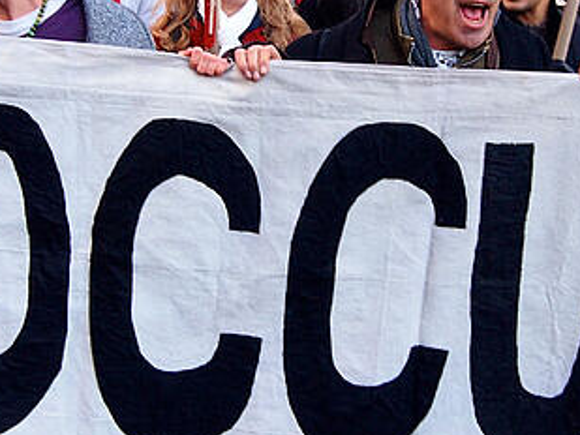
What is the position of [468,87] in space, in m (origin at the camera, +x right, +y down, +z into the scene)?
(0.42, -0.31, 2.94)

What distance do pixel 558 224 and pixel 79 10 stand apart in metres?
1.43

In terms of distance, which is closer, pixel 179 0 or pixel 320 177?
pixel 320 177

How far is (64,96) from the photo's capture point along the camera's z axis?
3049 millimetres

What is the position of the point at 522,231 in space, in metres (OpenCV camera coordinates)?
(0.54, 0.03, 2.90)

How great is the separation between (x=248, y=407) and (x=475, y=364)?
534 mm

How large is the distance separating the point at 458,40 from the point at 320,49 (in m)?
0.39

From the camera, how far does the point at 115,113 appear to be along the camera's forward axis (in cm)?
303

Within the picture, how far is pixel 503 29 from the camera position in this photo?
3367 mm

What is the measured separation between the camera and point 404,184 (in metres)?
2.96

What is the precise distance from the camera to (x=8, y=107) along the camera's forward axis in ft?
10.1

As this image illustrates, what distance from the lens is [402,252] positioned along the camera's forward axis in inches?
116

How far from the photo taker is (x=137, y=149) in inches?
119

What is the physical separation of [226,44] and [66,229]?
1.96 metres

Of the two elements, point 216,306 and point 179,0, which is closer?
point 216,306

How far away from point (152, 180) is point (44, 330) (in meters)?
0.43

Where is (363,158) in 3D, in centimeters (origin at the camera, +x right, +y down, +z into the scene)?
(17, -14, 297)

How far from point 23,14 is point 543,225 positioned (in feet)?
4.84

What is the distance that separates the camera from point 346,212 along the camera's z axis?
2.96 meters

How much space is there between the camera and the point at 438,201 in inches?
116

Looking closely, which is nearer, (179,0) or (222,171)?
(222,171)
